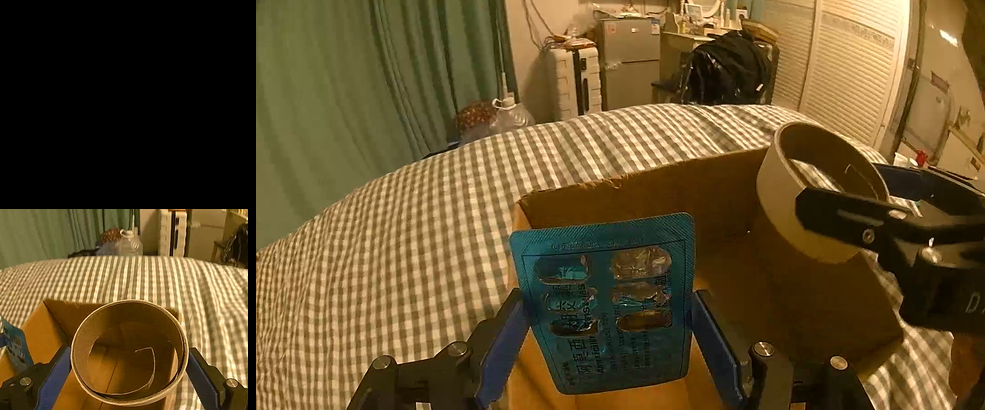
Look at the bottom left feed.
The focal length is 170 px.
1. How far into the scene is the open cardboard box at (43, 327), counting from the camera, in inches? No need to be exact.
I'd say 10 inches.
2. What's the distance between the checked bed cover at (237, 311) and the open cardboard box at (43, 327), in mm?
Close to 385 millimeters.
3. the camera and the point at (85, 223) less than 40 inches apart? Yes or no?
No
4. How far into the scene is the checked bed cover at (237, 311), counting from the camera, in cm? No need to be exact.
Its depth is about 30 centimeters.
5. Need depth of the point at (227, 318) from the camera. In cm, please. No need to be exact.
Depth: 29 centimeters.
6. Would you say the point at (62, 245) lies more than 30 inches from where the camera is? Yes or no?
Yes
